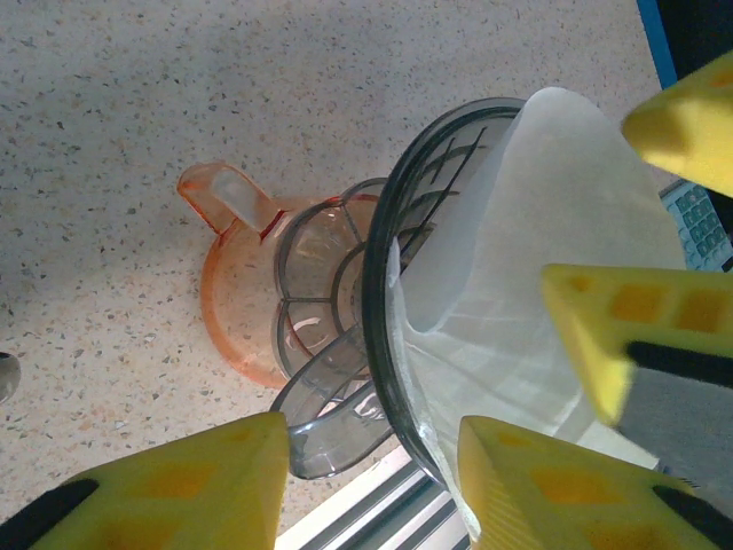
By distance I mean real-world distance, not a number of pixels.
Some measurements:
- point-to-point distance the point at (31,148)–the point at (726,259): 0.61 m
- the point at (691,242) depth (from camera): 0.45 m
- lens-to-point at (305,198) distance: 0.26 m
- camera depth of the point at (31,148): 0.20 m
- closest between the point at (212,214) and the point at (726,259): the point at (212,214)
